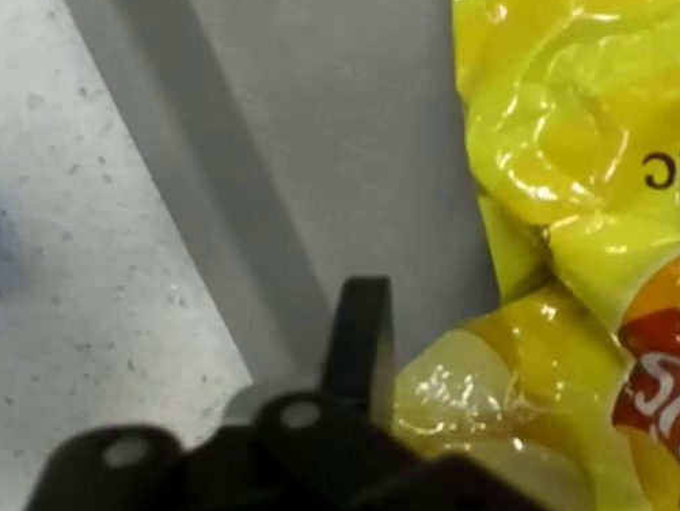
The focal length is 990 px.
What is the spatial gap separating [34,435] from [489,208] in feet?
0.509

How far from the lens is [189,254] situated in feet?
0.771

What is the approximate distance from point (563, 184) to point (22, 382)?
0.553ft

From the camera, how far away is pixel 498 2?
0.186 meters

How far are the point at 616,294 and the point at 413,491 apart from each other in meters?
0.097

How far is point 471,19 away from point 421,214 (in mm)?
58

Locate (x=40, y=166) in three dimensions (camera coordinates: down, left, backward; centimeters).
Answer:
(-2.2, 7.3, -25.6)

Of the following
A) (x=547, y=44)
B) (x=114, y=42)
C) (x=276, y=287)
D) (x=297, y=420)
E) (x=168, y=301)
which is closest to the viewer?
(x=297, y=420)

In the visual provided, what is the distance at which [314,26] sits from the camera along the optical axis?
0.224 meters

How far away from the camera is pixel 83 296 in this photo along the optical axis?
0.878 ft

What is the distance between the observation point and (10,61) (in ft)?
0.810

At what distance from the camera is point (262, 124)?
0.774ft

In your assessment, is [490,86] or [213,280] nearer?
[490,86]

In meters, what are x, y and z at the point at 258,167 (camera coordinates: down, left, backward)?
(-0.021, 0.019, -0.239)

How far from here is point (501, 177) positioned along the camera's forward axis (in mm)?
185

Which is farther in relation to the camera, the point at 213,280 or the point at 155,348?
the point at 155,348

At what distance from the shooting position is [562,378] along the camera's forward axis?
0.639 feet

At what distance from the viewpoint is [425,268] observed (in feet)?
0.791

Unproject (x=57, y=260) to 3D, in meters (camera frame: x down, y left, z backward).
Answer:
(0.001, 0.071, -0.265)

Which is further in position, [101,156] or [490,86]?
[101,156]

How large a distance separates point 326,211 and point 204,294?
41 millimetres

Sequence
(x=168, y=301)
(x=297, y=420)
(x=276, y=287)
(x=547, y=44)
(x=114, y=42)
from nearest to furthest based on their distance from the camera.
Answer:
(x=297, y=420), (x=547, y=44), (x=114, y=42), (x=276, y=287), (x=168, y=301)

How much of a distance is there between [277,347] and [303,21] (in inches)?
3.02
